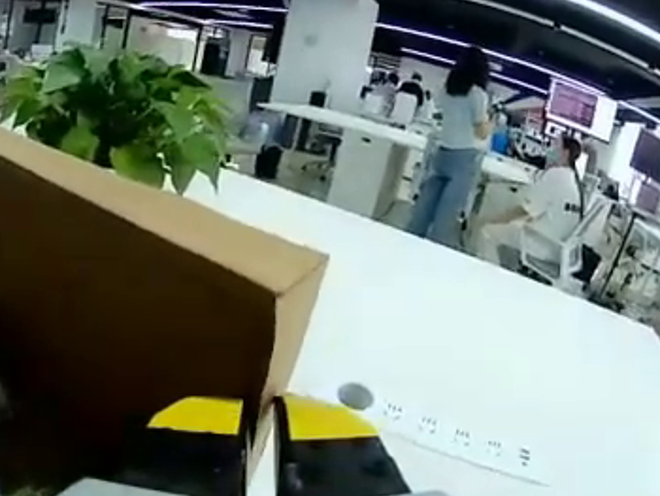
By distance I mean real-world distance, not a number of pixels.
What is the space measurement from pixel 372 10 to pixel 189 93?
549.7cm

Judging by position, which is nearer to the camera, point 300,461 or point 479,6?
point 300,461

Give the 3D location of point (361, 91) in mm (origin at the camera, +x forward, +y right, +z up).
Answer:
(5171, 479, 2127)

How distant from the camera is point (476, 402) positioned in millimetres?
443

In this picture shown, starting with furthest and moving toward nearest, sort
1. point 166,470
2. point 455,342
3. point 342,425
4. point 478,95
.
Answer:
point 478,95 → point 455,342 → point 342,425 → point 166,470

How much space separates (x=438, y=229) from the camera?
106.48 inches

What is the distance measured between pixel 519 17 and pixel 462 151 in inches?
143.14

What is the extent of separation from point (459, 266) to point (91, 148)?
2.392ft

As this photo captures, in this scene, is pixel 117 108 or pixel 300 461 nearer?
pixel 300 461

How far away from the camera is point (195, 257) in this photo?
0.092 metres

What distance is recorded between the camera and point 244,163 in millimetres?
3552

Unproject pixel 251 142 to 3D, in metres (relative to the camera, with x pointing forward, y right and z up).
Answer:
(3.491, -0.704, 0.964)

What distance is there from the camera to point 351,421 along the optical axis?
9.5 cm

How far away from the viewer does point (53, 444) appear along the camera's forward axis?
7.35 inches

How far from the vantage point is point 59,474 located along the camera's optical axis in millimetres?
170

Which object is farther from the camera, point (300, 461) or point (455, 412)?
point (455, 412)

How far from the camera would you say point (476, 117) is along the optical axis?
2.305m

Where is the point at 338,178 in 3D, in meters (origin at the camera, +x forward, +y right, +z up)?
(3.210, 0.075, 0.563)

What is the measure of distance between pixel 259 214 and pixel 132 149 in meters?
0.389

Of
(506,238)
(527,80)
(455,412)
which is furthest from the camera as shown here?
(527,80)

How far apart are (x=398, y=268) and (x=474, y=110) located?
193.3 cm

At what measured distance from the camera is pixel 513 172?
2990mm

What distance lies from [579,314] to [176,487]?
0.914 metres
